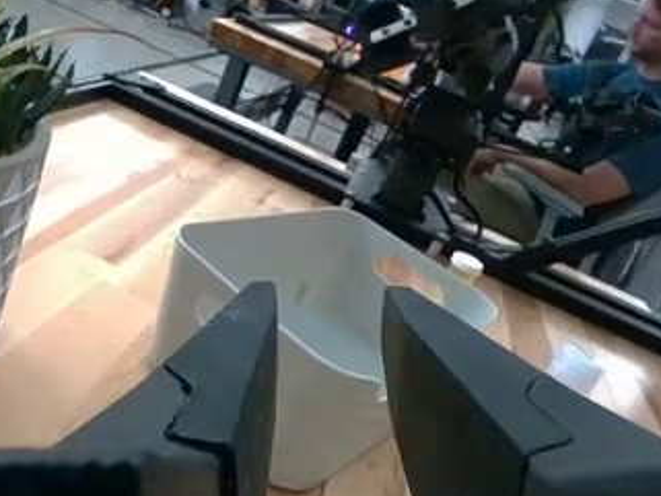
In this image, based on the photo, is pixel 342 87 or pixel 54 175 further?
pixel 342 87

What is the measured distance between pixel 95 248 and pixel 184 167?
0.731ft

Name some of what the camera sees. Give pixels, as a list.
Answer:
- person [643, 75]

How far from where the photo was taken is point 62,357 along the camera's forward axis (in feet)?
1.150

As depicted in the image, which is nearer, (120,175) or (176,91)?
(120,175)

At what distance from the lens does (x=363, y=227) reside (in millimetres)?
495

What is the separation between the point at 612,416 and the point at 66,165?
21.66 inches

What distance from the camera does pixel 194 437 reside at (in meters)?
0.062

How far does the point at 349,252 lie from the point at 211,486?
441 millimetres

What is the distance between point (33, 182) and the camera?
10.78 inches

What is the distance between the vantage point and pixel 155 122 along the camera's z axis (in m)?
0.742

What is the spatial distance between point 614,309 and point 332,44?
3.791 ft

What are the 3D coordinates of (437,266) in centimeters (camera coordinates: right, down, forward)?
(7.3, 1.2, 47.3)

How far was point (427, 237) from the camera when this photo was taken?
29.07 inches

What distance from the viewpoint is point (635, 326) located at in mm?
754

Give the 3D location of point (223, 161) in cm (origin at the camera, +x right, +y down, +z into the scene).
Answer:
(-11.9, -9.6, 72.6)

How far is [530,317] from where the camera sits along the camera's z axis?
27.27 inches
